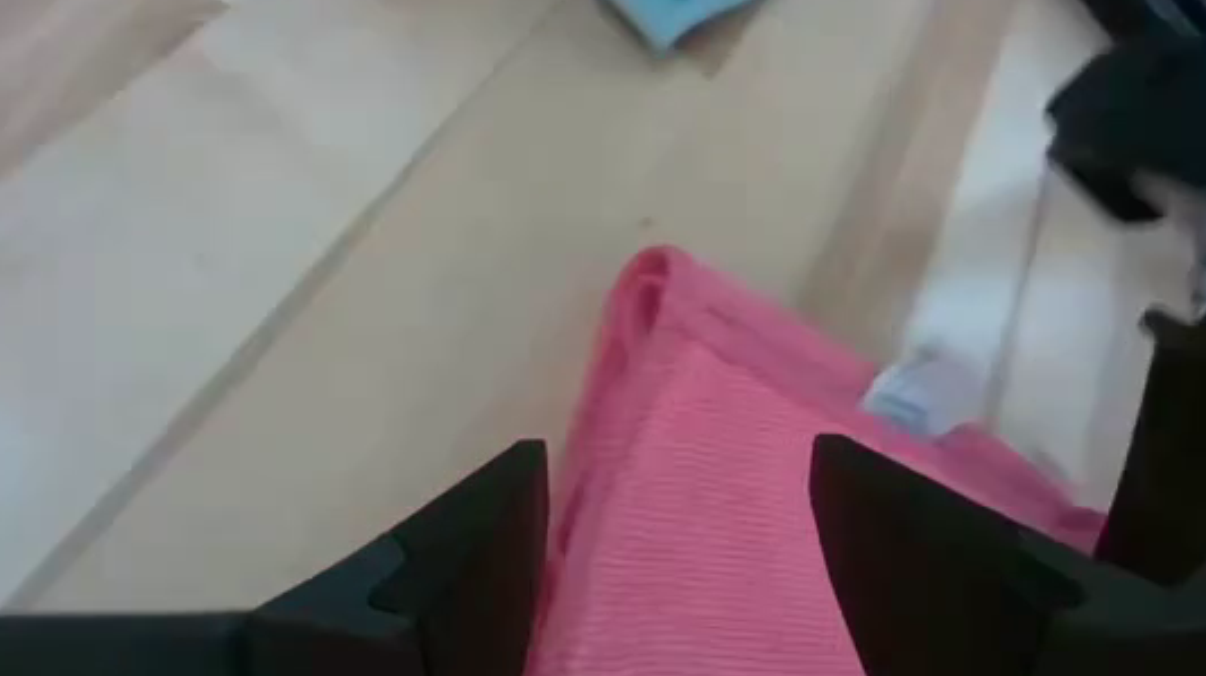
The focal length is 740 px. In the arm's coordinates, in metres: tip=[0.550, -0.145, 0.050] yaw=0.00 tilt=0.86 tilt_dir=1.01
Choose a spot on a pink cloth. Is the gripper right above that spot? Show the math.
Pink cloth: pixel (716, 448)
Where the gripper would land: (546, 502)
Offset right in the picture: about 0.040 m
Offset up in the picture: about 0.014 m
Picture right, in the arm's axes = (cos(yaw), sin(yaw)) = (cos(0.00), sin(0.00)) = (1.000, 0.000)
Picture up, in the arm's axes = (-sin(yaw), cos(yaw)) = (0.000, 1.000)
Move = offset right * picture right + offset up * picture up = 0.040 * (1.000, 0.000) + 0.014 * (0.000, 1.000) = (0.040, 0.014) m
New position = tip + move = (0.550, -0.145) + (0.040, 0.014) = (0.590, -0.131) m
Length of the move = sqrt(0.040^2 + 0.014^2) = 0.042 m
Lined up (within 0.02 m)? 0.042 >= 0.02, so no
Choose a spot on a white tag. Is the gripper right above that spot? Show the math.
White tag: pixel (919, 394)
Where the gripper would land: (546, 502)
Offset right in the picture: about 0.102 m
Offset up in the picture: about 0.033 m
Picture right, in the arm's axes = (cos(yaw), sin(yaw)) = (cos(0.00), sin(0.00)) = (1.000, 0.000)
Picture up, in the arm's axes = (-sin(yaw), cos(yaw)) = (0.000, 1.000)
Move = offset right * picture right + offset up * picture up = 0.102 * (1.000, 0.000) + 0.033 * (0.000, 1.000) = (0.102, 0.033) m
New position = tip + move = (0.550, -0.145) + (0.102, 0.033) = (0.652, -0.112) m
Length of the move = sqrt(0.102^2 + 0.033^2) = 0.107 m
Lined up (within 0.02 m)? 0.107 >= 0.02, so no
